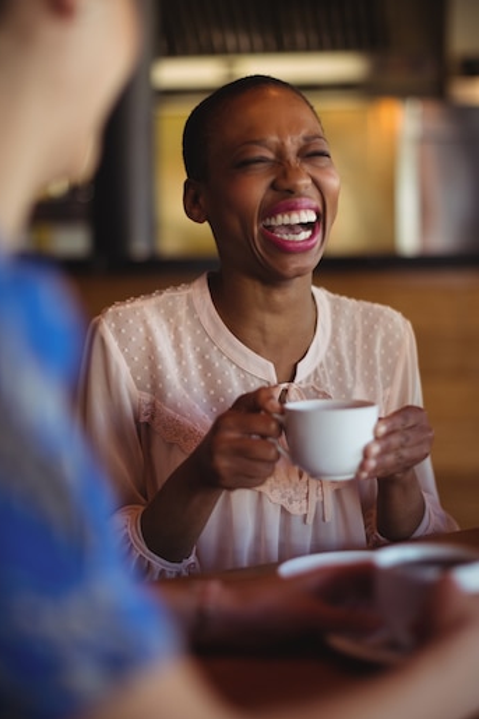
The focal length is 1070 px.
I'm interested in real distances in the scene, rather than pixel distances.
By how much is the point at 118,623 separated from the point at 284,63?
6095 millimetres

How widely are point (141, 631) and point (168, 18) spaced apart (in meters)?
6.08

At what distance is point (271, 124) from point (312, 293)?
316mm

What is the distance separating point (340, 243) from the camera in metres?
6.67

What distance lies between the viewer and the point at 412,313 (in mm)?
3022

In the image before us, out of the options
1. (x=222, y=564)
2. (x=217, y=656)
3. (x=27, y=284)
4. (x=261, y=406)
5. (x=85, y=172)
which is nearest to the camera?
(x=27, y=284)

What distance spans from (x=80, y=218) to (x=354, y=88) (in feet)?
6.01

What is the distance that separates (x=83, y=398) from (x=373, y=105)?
5056mm

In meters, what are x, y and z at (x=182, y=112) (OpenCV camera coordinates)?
(-0.36, -1.54, 6.69)

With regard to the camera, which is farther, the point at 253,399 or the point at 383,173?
the point at 383,173

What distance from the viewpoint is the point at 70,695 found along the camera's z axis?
1.88 ft

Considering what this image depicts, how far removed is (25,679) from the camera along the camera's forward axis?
575 millimetres

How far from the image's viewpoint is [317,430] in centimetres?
121

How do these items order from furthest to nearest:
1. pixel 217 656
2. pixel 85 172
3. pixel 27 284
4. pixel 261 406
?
pixel 261 406 → pixel 217 656 → pixel 85 172 → pixel 27 284

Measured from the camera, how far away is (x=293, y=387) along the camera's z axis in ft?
5.64

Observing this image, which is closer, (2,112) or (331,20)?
(2,112)

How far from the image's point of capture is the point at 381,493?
1570 mm

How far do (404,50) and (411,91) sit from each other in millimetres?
239

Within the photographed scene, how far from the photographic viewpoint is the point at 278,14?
6.15m

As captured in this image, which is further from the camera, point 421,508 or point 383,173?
point 383,173

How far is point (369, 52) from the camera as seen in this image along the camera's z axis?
6.26m

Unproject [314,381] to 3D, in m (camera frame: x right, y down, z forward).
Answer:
(0.12, 0.04, 1.76)

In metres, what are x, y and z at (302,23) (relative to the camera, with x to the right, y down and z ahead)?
(0.36, -1.94, 6.18)
